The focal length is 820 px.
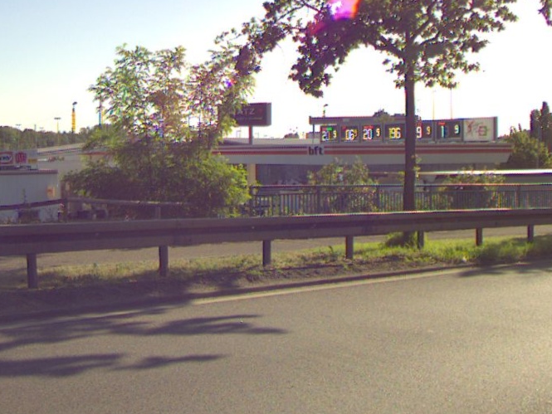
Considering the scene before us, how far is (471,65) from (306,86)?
3328mm

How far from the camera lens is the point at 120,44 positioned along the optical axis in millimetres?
15675

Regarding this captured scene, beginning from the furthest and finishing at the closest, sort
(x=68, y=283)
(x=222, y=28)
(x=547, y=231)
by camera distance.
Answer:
(x=547, y=231) → (x=222, y=28) → (x=68, y=283)

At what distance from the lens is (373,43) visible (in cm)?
1628

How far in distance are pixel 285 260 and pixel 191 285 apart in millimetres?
2247

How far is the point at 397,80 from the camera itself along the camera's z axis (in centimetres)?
1676

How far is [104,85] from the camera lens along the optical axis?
1627cm

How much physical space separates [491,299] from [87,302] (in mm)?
7492

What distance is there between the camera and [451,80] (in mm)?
16512

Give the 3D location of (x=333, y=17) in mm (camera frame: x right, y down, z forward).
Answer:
(950, -3172, 14725)

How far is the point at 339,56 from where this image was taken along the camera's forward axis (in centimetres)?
1739

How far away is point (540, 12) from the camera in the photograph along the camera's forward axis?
52.9ft

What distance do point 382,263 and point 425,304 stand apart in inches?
122

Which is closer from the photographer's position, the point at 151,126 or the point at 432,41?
the point at 432,41

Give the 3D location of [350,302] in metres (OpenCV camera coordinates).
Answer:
(0.76, 0.99, 9.38)

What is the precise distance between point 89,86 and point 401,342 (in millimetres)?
10686

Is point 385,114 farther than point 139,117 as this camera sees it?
Yes

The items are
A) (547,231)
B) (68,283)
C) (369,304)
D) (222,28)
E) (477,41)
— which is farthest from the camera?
(547,231)

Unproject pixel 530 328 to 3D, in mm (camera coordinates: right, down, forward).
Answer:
(2342, 1104, 8683)

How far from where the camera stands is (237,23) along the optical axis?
584 inches

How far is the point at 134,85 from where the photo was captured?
52.4 ft

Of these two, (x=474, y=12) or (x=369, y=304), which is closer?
(x=369, y=304)

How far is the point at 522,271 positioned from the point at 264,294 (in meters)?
5.14
